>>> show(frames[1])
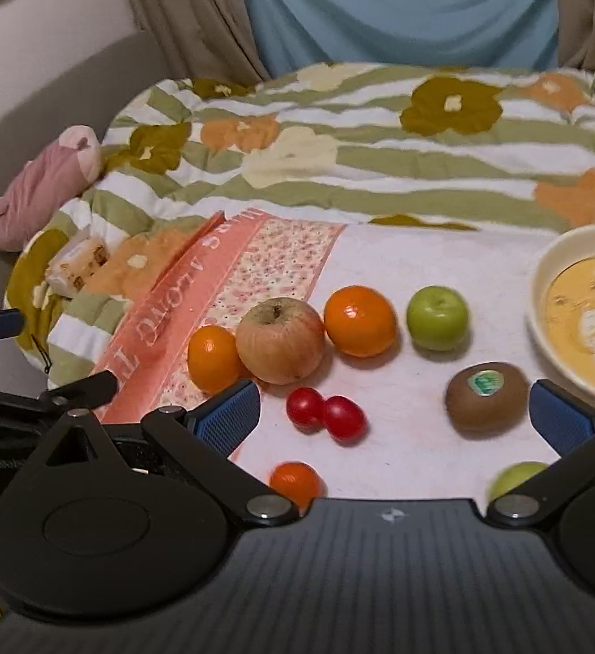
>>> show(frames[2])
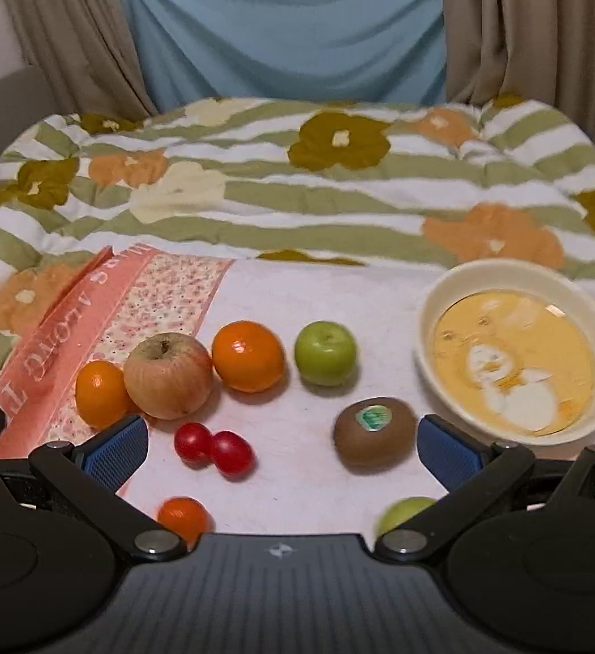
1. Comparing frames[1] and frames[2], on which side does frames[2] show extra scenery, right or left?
right
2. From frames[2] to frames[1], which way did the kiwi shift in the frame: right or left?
right
